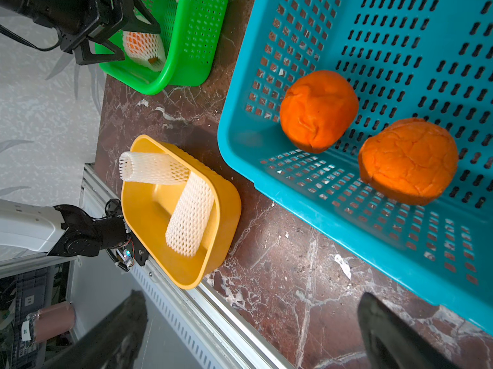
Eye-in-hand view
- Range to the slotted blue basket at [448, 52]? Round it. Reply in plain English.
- About 0.19m.
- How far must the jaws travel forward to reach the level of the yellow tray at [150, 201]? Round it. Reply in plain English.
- It's 0.32m.
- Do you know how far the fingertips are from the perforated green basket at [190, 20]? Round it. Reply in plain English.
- About 0.32m from the perforated green basket at [190, 20].
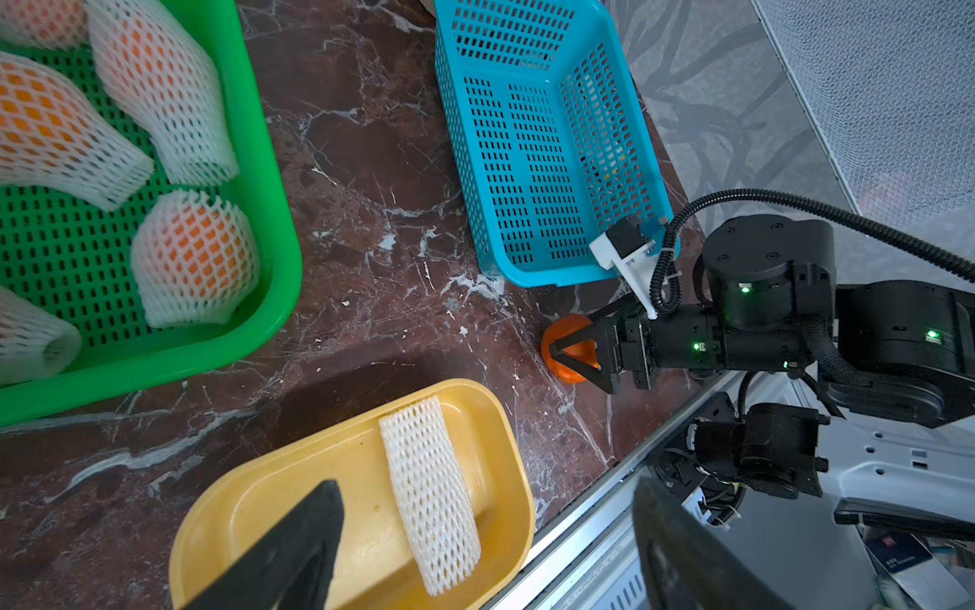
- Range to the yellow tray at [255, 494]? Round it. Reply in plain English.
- About 0.27m.
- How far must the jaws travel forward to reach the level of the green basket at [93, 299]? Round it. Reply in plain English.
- It's 0.17m.
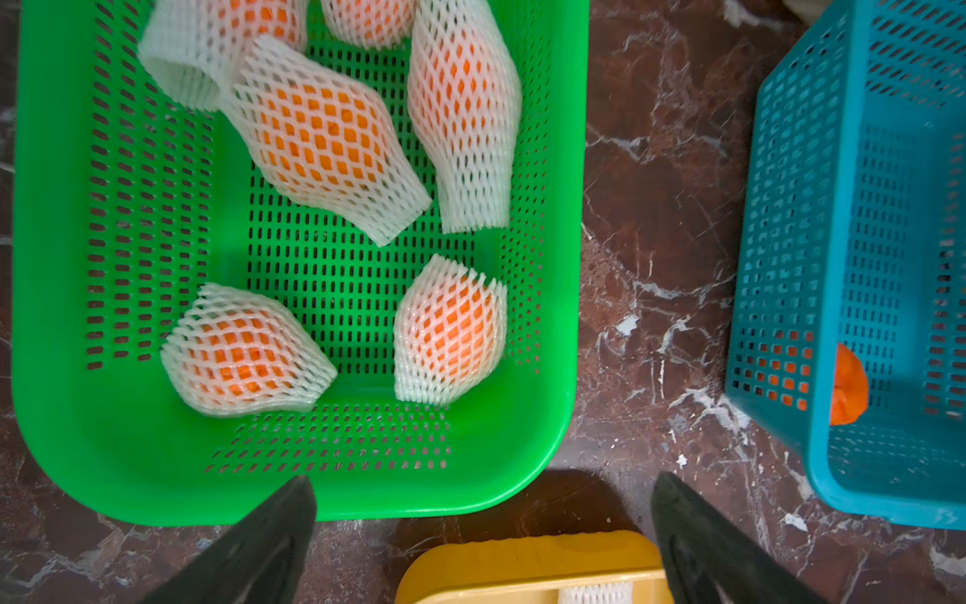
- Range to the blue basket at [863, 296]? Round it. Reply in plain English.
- About 0.32m.
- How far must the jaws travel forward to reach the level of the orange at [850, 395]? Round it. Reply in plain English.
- It's 0.12m.
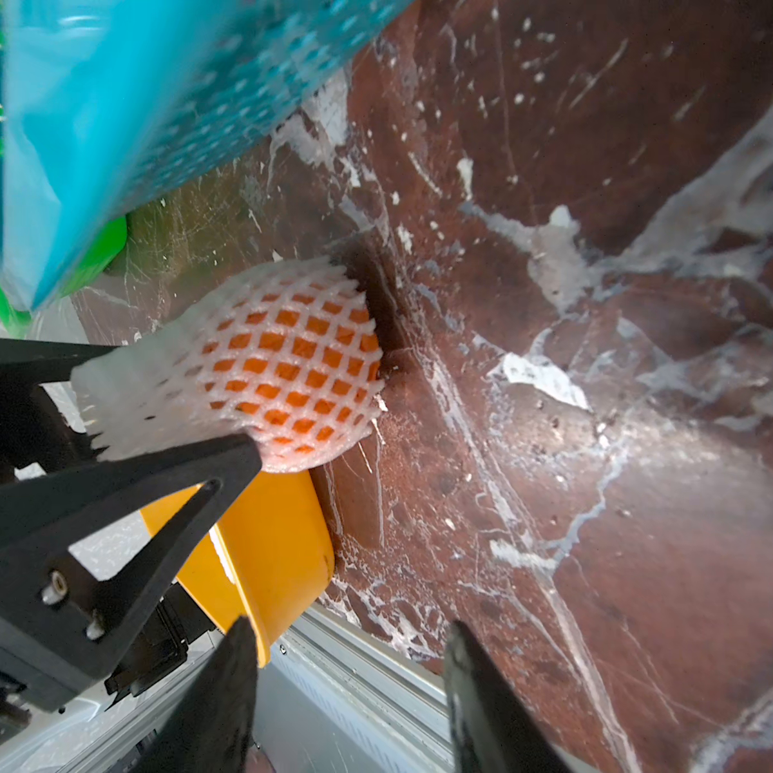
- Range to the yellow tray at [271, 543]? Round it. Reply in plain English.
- About 0.23m.
